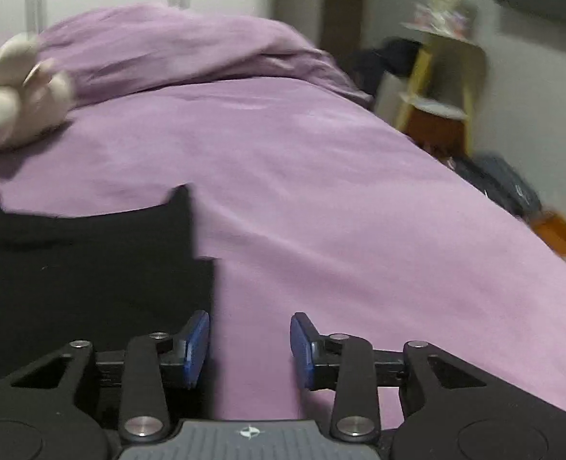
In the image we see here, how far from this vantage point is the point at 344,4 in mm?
2755

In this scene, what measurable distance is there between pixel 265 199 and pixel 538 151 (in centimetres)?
168.6

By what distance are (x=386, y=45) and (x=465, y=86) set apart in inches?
22.73

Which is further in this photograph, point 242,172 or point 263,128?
point 263,128

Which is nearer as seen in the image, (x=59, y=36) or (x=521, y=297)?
(x=521, y=297)

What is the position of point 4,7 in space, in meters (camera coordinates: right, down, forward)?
(-1.429, -1.204, 1.188)

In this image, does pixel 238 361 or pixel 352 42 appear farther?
pixel 352 42

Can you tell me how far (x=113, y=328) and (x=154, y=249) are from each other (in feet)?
0.23

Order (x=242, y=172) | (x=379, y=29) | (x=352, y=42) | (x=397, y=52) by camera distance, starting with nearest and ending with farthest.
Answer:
(x=242, y=172) → (x=397, y=52) → (x=379, y=29) → (x=352, y=42)

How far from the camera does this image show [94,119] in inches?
18.59

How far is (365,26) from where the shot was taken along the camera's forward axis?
2557mm

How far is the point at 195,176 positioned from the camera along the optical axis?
1.044 ft

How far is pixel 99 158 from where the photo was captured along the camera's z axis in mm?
366

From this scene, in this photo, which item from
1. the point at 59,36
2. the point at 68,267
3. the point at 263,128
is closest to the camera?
the point at 68,267

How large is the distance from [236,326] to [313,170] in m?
0.21

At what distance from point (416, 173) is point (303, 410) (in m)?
0.29

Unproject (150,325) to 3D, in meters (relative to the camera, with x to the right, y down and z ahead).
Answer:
(-0.067, 0.049, 0.171)

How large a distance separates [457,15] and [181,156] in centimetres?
173.5

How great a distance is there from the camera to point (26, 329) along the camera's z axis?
154 mm

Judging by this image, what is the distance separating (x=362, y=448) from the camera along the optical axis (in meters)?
0.05

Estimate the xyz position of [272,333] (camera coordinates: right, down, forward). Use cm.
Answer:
(-0.5, 5.4, 18.2)

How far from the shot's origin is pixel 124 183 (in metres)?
0.31

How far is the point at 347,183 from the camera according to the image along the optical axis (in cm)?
33.1
